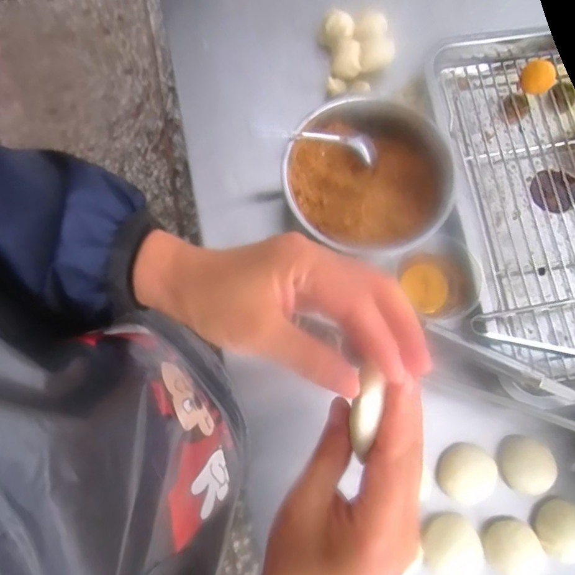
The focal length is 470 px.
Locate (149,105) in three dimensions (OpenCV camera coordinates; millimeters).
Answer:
(-453, -600, 1546)

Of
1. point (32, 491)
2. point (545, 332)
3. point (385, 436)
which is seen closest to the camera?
point (32, 491)

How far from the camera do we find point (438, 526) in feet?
1.560

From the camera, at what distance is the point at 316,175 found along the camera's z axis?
1.720 ft

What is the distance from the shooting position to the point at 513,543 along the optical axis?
1.543 ft

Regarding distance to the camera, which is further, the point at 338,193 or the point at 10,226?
the point at 338,193

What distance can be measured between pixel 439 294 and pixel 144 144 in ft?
4.206

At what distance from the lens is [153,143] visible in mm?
1537

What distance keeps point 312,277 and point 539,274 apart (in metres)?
0.428

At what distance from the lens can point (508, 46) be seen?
0.593m

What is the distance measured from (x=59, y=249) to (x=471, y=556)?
479mm

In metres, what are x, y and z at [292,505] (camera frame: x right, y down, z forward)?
(0.003, 0.106, 0.229)

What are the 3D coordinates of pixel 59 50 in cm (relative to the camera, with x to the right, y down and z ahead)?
(-80.8, -83.9, 166.4)

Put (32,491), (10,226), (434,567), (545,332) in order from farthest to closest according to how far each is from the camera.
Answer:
1. (545,332)
2. (434,567)
3. (10,226)
4. (32,491)

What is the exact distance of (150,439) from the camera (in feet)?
0.743

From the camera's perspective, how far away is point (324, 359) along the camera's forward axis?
0.219 meters

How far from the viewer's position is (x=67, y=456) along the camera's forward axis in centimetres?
16.4

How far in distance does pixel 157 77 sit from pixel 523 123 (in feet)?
4.365

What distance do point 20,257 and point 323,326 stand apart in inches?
6.02

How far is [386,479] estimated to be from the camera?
0.676 feet

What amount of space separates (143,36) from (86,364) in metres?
1.737

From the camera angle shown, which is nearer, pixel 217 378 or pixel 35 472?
pixel 35 472

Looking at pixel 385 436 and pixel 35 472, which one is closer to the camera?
pixel 35 472
